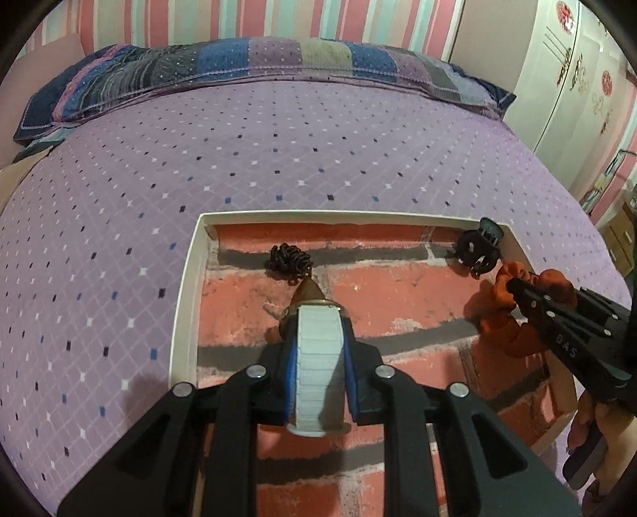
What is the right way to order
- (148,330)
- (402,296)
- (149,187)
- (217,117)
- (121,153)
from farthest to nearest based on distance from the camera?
(217,117)
(121,153)
(149,187)
(402,296)
(148,330)

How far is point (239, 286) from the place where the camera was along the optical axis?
0.18 m

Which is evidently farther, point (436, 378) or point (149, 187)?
point (149, 187)

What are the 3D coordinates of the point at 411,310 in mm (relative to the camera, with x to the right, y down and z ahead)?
(75, 40, 187)

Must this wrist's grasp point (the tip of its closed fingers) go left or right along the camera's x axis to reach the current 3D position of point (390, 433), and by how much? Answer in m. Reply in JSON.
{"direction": "right", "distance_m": 0.018}

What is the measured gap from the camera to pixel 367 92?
58.9cm

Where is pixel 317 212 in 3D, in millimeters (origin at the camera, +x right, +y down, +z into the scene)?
(-1, -39, 193)

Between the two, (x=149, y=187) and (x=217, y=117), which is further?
(x=217, y=117)

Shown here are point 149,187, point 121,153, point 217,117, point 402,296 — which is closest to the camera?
point 402,296

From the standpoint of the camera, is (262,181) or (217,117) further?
(217,117)

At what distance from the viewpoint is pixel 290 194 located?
25.0 centimetres

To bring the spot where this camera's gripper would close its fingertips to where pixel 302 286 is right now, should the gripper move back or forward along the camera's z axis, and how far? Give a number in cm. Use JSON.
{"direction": "forward", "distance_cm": 4.9}

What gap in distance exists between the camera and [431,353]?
16.6 cm

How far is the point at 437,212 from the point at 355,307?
0.568 ft

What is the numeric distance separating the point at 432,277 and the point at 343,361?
154 mm

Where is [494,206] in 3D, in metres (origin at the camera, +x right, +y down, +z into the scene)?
(0.277, -0.087, 0.307)

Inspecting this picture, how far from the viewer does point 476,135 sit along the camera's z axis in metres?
0.53

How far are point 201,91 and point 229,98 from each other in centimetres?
15.7

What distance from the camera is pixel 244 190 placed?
0.811ft

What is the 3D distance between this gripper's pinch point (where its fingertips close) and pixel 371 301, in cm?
7.0

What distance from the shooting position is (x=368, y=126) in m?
0.40

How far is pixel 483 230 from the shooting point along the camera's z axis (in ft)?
0.66

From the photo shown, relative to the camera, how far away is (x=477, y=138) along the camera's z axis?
1.674 ft

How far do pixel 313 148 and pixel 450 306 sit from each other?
0.864ft

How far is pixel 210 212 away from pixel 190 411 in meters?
0.21

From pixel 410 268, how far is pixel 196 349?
188mm

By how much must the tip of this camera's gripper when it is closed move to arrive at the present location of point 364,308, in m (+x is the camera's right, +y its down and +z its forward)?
(0.035, 0.001, 0.052)
